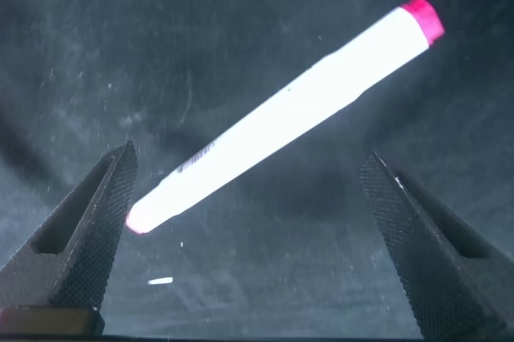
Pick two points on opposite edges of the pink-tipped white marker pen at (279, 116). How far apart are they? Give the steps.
Physical size ≈ 1.7 cm
Edges: (268, 100), (294, 138)
Size in pixels = √((294 - 268)² + (138 - 100)²) = 46 px
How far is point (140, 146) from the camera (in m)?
0.140
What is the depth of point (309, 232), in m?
0.171
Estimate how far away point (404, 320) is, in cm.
23.6
